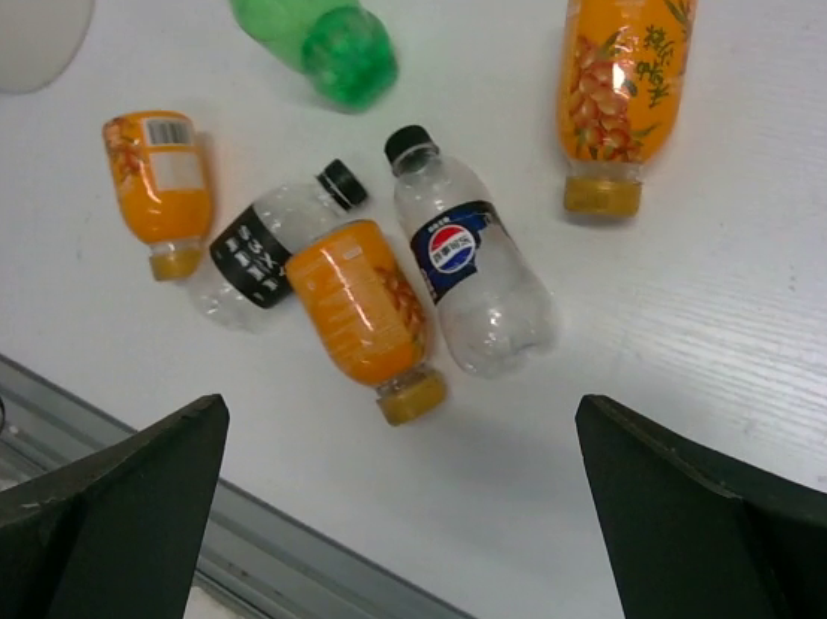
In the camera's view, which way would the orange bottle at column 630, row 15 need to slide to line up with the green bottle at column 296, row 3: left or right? left
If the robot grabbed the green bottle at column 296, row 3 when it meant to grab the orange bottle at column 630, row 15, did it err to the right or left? left
